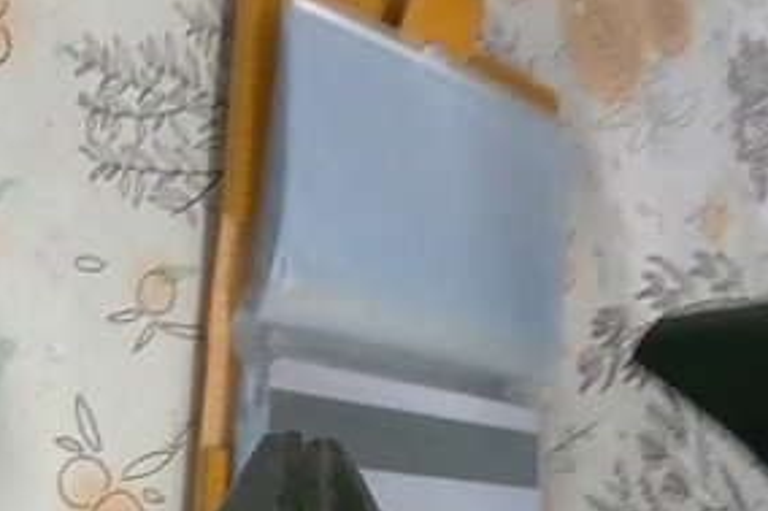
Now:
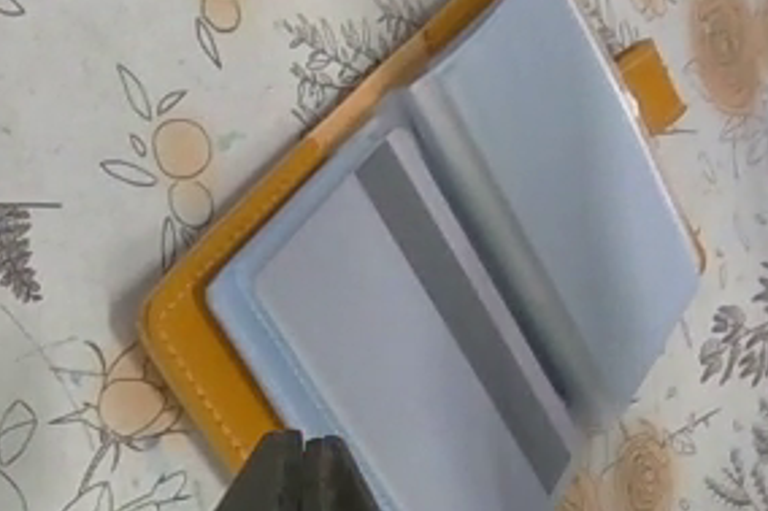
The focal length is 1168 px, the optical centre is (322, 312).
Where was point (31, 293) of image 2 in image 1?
out of view
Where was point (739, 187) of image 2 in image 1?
[620, 178]
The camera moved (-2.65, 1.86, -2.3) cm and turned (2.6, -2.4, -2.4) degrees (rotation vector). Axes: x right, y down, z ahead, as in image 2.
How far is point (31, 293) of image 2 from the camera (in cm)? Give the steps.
In image 1: out of view, so can't triangulate
Estimated depth ≈ 18.4 cm
